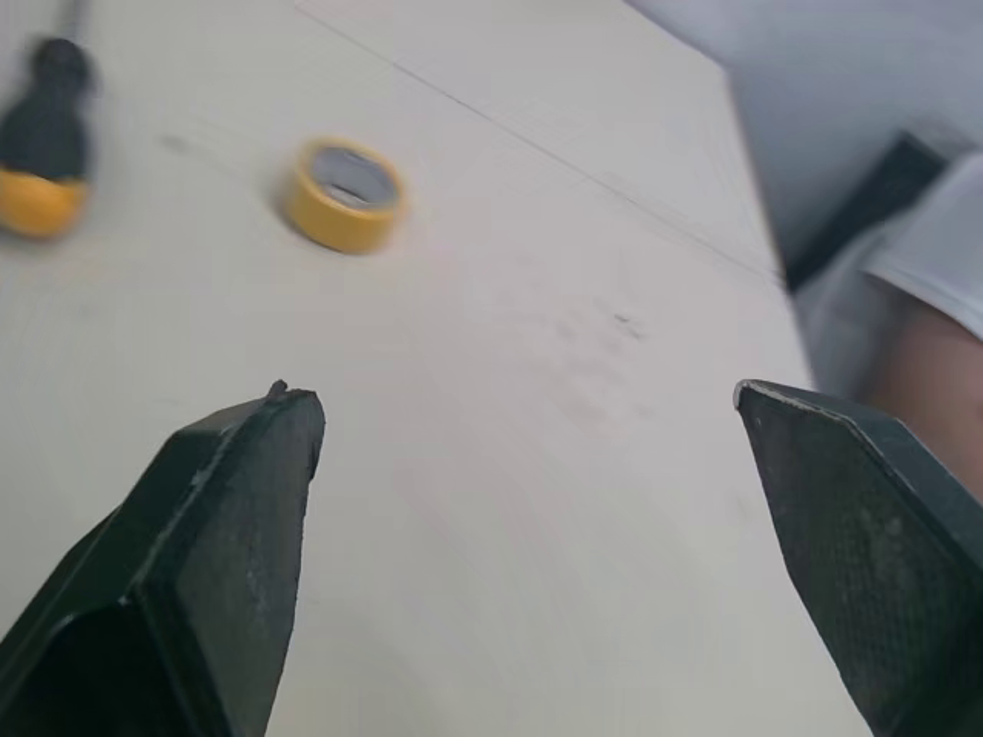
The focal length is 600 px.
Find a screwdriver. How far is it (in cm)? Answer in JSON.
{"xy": [42, 131], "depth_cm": 17.6}
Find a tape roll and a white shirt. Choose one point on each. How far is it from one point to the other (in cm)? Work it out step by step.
Tape roll: at (346, 191), depth ~ 22.5 cm
White shirt: at (923, 254), depth ~ 49.3 cm
Gap in the image plane ~ 41.6 cm
Depth gap = 49.3 - 22.5 = 26.8 cm
Straight-line distance = sqrt(gap in the image plane**2 + depth gap**2) = sqrt(41.6**2 + 26.8**2) = 49.5 cm
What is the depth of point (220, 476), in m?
0.063
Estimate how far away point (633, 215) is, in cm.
35.5
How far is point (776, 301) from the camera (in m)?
0.373
